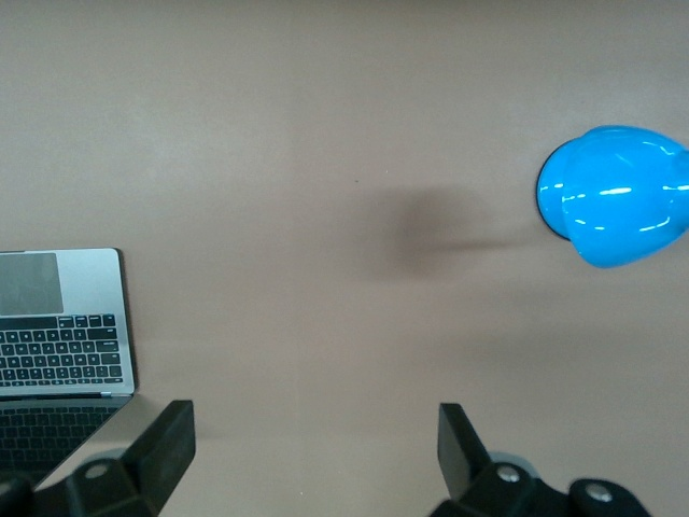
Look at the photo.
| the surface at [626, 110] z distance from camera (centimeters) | 55 |
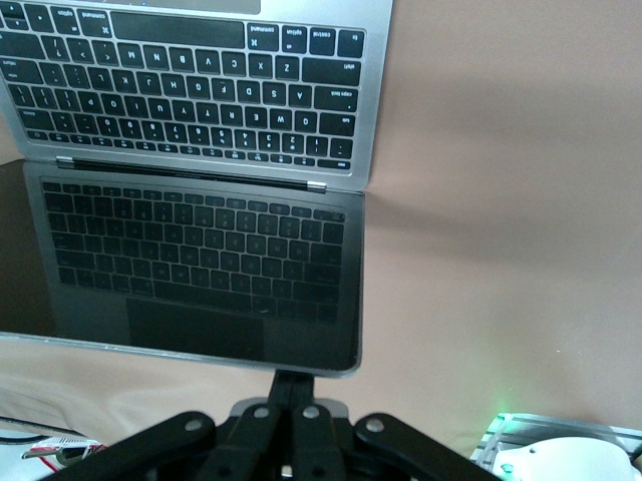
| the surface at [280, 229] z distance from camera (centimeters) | 26 |
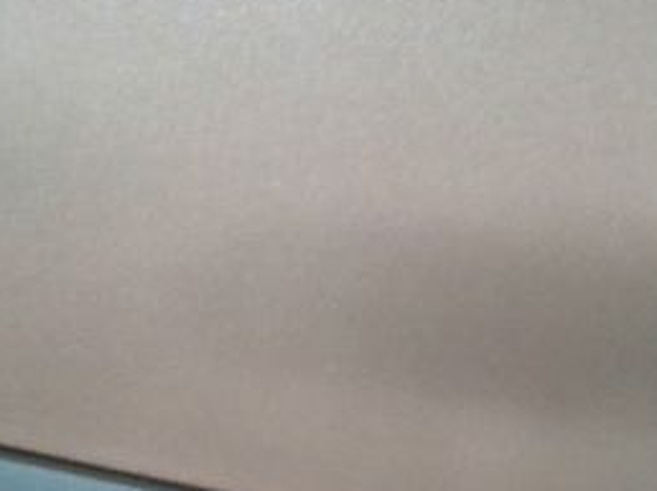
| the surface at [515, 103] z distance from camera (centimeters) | 18 |
